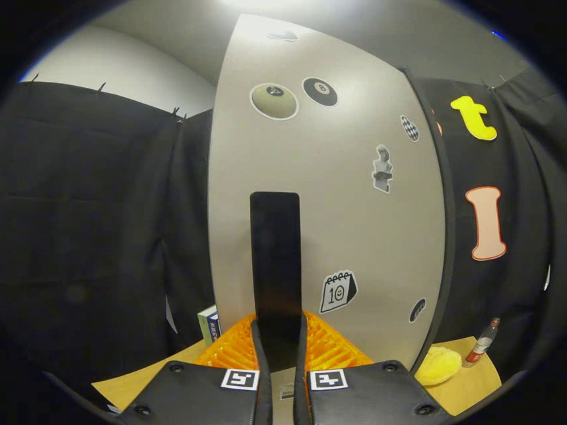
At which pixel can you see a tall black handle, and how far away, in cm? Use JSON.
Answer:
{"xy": [275, 244], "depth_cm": 12.5}

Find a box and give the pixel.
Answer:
(208, 323)

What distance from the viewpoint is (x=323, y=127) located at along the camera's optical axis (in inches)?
7.16

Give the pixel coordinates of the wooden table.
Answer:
(469, 386)

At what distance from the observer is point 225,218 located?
13.9 cm

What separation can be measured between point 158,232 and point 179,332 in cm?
62.7

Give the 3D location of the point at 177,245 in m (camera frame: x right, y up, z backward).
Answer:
(-0.503, -0.171, -0.933)

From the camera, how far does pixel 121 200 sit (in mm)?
765

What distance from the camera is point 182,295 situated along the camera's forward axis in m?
0.906

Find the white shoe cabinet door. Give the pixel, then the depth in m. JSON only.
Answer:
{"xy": [360, 231], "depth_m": 0.187}

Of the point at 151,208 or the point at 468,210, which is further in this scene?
the point at 151,208

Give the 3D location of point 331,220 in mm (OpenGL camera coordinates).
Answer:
(40, -8, -176)

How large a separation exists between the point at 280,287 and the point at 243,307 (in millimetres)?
37

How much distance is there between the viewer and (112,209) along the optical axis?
28.42 inches

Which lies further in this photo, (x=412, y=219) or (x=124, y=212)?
(x=124, y=212)

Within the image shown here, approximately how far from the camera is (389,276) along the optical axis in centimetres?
19.8

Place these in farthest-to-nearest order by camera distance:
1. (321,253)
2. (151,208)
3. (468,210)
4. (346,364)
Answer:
(151,208) → (468,210) → (321,253) → (346,364)

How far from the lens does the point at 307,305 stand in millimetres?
160

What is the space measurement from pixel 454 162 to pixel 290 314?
96.6cm

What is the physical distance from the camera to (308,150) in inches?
6.79

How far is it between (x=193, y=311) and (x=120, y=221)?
0.602 meters

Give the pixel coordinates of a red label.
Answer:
(476, 355)
